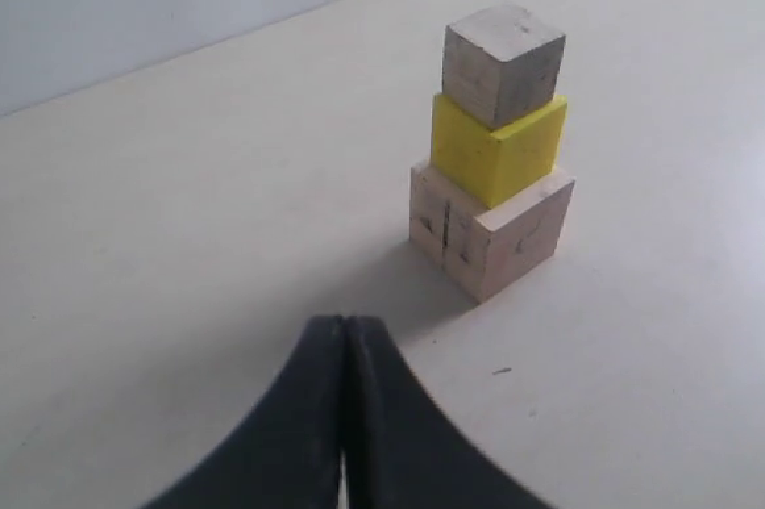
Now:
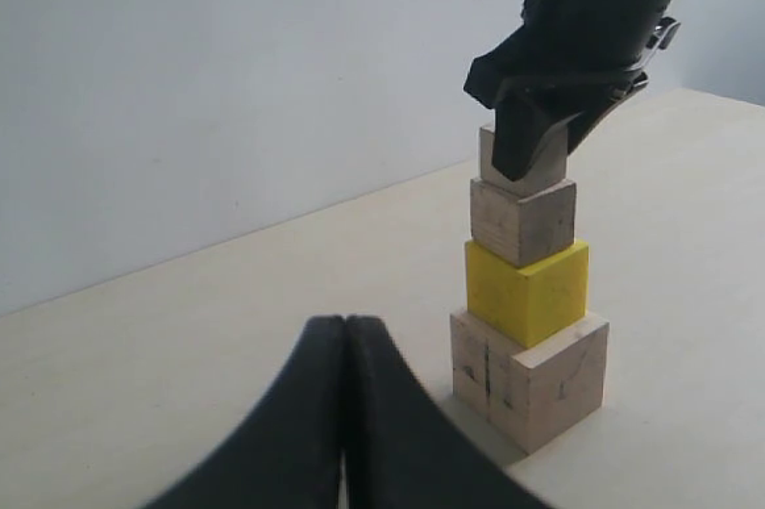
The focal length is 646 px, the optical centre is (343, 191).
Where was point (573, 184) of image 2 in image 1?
[562, 36]
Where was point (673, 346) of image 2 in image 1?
[629, 191]
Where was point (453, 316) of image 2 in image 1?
[414, 170]
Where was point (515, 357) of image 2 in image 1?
[477, 218]
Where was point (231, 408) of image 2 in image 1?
[178, 254]
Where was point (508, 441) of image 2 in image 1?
[462, 291]
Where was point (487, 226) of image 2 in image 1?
[462, 81]
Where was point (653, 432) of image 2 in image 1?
[601, 280]
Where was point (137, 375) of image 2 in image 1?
[74, 217]
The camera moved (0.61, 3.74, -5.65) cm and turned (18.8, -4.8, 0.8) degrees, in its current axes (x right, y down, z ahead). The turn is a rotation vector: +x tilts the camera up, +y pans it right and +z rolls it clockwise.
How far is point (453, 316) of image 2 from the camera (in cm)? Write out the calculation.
Match in image 1: (414, 170)
Lens distortion: small
With the camera's turn undone = (414, 170) rotated by (-18.8, 4.8, -0.8) degrees = (476, 388)
Parallax in y = 388 - 316 = 72 px
Pixels from centre = 388 - 191 = 197 px
Depth = (focal length · move down - pixels from centre · move ahead) / parallax = (646 · 3.74 - 197 · (-5.65)) / 72 = (2416.04 - (-1113.05)) / 72 = 3529.09 / 72 = 49.0 cm
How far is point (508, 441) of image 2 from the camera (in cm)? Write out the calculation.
Match in image 1: (462, 291)
Lens distortion: small
With the camera's turn undone = (462, 291) rotated by (-18.8, 4.8, -0.8) degrees = (540, 531)
Parallax in y = 531 - 441 = 90 px
Pixels from centre = 531 - 191 = 340 px
Depth = (focal length · move down - pixels from centre · move ahead) / parallax = (646 · 3.74 - 340 · (-5.65)) / 90 = (2416.04 - (-1921)) / 90 = 4337.04 / 90 = 48.2 cm
